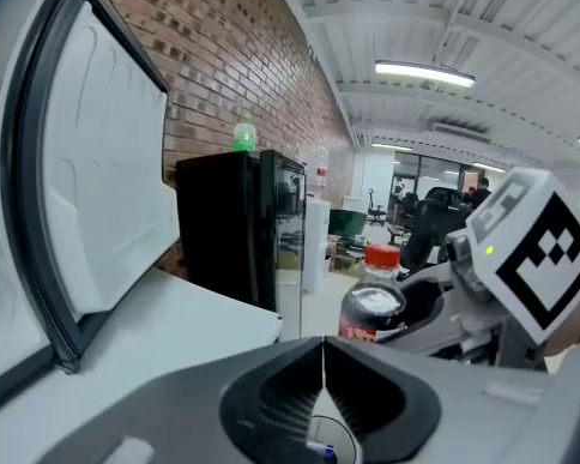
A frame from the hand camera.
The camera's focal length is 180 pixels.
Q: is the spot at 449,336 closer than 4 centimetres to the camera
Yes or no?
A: No
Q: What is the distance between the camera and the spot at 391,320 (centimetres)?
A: 11.8 centimetres
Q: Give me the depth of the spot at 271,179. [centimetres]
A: 49.3 centimetres
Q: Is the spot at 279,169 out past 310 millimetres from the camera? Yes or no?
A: Yes
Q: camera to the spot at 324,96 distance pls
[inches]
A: 79.8 inches
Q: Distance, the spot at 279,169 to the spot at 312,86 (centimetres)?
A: 178.1 centimetres
